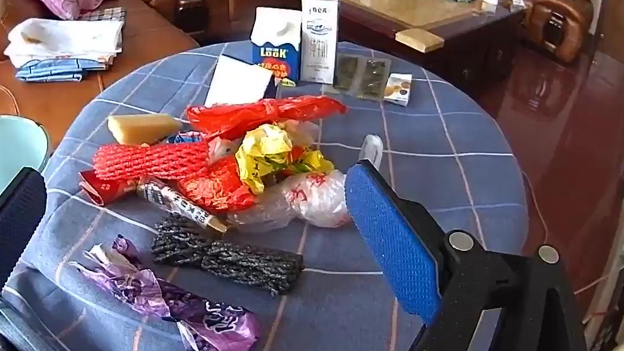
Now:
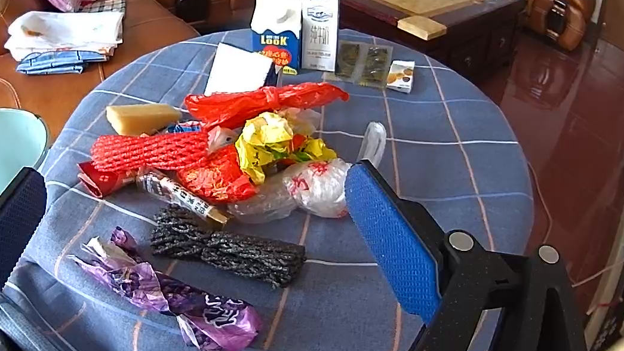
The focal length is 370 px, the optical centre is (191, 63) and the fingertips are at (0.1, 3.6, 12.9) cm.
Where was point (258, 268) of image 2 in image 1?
[257, 275]
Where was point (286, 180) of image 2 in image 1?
[285, 191]
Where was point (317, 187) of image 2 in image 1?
[315, 198]
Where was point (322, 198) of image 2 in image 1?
[320, 208]
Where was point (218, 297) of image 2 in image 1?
[219, 304]
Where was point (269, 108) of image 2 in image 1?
[269, 120]
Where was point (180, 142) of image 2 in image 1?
[181, 153]
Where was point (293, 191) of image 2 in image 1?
[292, 202]
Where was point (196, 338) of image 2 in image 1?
[196, 343]
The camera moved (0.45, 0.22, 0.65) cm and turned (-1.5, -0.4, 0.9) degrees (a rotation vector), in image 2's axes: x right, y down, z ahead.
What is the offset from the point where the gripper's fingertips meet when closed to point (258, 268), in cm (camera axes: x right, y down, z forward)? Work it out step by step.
Match in image 1: (257, 275)
Lens distortion: too large to triangulate
Estimated depth: about 23.1 cm
Right of the camera: about 4.8 cm
Down from the camera: about 14.6 cm
Offset = (right, down, depth) - fingertips = (4.8, 14.6, 23.1) - (0.1, 3.6, 12.9) = (4.7, 11.0, 10.2) cm
Between the fingers? no
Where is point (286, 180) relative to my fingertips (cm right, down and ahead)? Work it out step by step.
Match in image 1: (285, 191)
Lens distortion: small
With the camera's turn undone = (285, 191) rotated by (1.5, 0.4, -0.9) degrees = (289, 179)
Disparity in x = 289 - 286 = 3 px, too small to triangulate
Estimated depth: about 30.0 cm
Right of the camera: about 8.2 cm
Down from the camera: about 10.1 cm
Offset = (right, down, depth) - fingertips = (8.2, 10.1, 30.0) - (0.1, 3.6, 12.9) = (8.1, 6.5, 17.1) cm
Between the fingers? no
